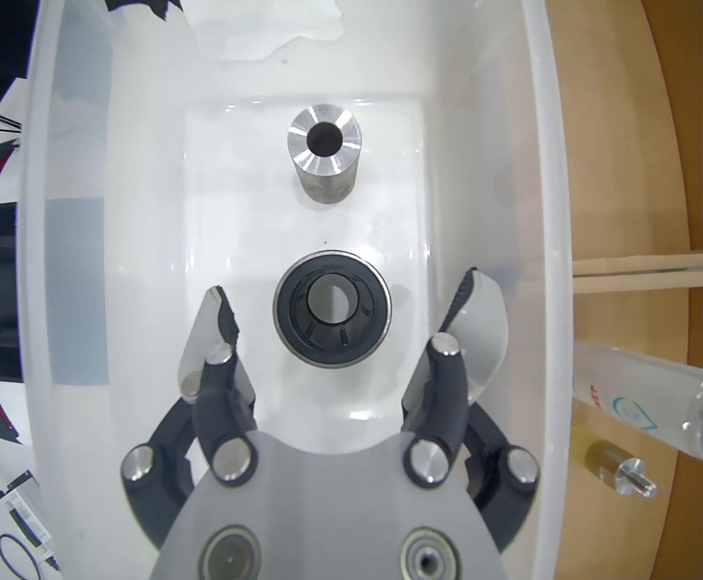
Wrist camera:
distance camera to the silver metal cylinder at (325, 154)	5.4 inches
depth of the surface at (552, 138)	3.4 inches
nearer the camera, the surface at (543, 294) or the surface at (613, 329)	the surface at (543, 294)
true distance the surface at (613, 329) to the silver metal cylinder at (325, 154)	9.3 inches
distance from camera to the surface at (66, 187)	7.0 inches
